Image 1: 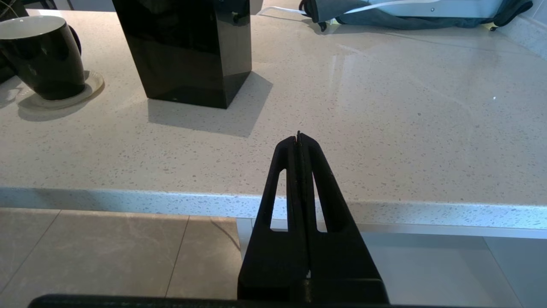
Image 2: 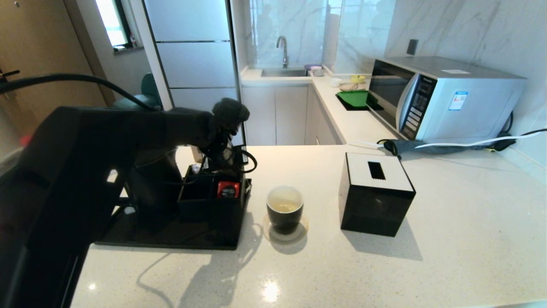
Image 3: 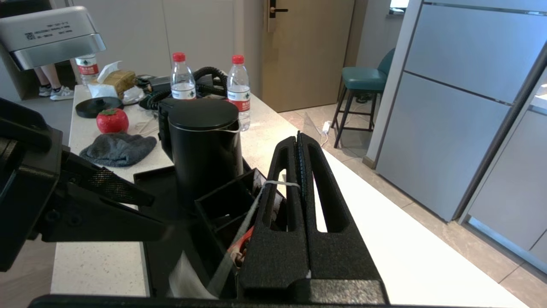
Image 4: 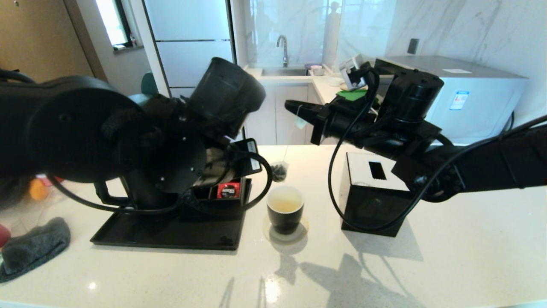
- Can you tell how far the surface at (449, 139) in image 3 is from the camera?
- 1.391 m
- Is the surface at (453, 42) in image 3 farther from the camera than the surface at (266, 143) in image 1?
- yep
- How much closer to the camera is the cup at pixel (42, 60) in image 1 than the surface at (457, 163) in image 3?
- 1.010 m
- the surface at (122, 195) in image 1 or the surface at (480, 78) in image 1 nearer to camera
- the surface at (122, 195) in image 1
